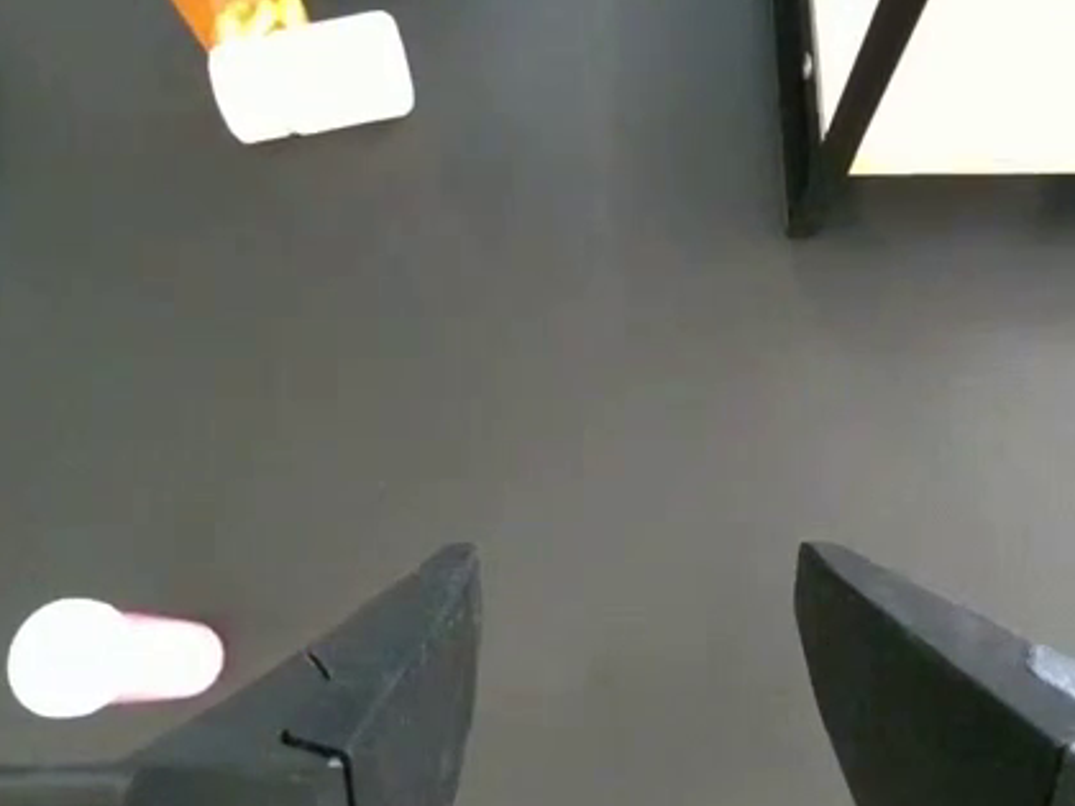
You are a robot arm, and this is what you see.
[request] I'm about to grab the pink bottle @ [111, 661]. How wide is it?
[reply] 2.3 cm
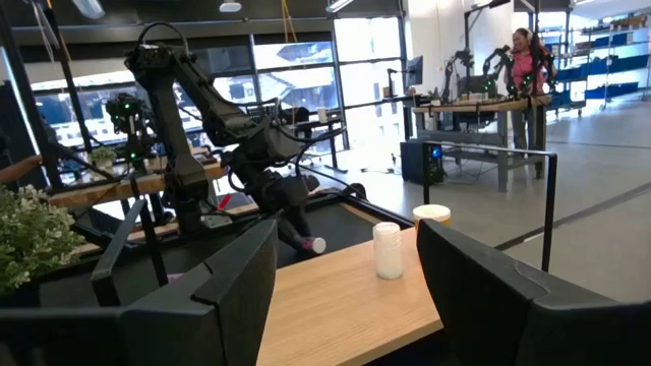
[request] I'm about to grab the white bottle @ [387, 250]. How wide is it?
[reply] 3.5 cm
